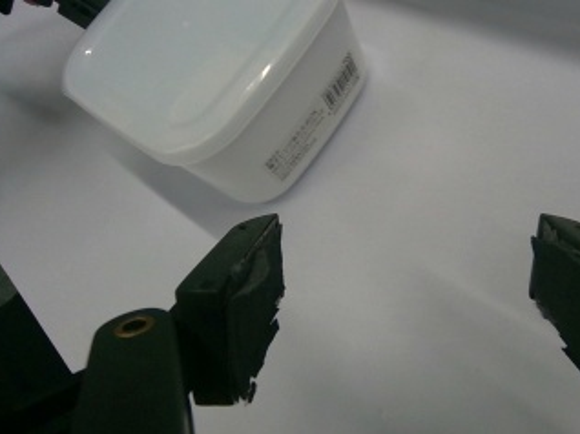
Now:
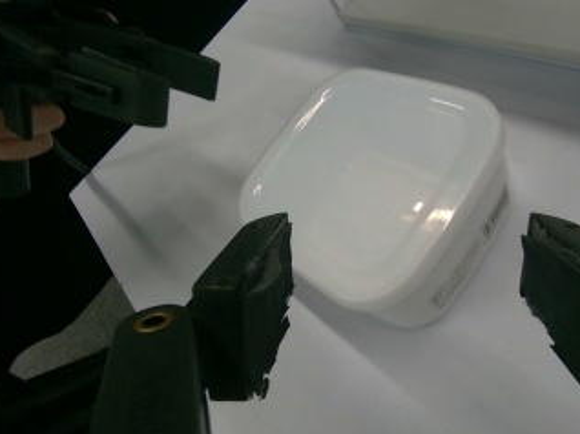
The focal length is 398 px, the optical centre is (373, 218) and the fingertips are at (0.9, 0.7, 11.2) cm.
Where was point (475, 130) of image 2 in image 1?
out of view
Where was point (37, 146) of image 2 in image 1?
out of view
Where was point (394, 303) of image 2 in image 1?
[208, 157]
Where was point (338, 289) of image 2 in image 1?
[146, 140]
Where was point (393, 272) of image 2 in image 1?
[207, 124]
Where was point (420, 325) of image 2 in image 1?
[263, 201]
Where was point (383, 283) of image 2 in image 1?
[193, 135]
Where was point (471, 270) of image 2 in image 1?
[317, 143]
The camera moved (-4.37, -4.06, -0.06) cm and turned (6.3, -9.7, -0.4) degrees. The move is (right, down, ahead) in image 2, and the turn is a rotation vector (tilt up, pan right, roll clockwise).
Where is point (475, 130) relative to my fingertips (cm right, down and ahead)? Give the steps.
Match in image 1: out of view, so can't triangulate
Depth ≈ 17.2 cm
Right of the camera = (x − centre x) × depth ÷ focal length = (475 − 373) × 17.2 ÷ 398 = 4.4 cm
Down from the camera = (y − centre y) × depth ÷ focal length = (130 − 218) × 17.2 ÷ 398 = -3.8 cm
Offset = (right, down, depth) − fingertips = (4.4, -3.8, 17.2) − (0.9, 0.7, 11.2) = (3.5, -4.5, 6.0) cm
Would the fingertips close on that exact spot? no
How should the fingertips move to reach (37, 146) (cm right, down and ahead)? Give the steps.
Match in image 1: out of view, so can't triangulate
Depth ≈ 24.9 cm
Right of the camera ≈ -21.3 cm
Down from the camera ≈ -4.5 cm
Offset = (right, down, depth) − fingertips = (-21.3, -4.5, 24.9) − (0.9, 0.7, 11.2) = (-22.2, -5.2, 13.7) cm
Would the fingertips close on that exact spot? no
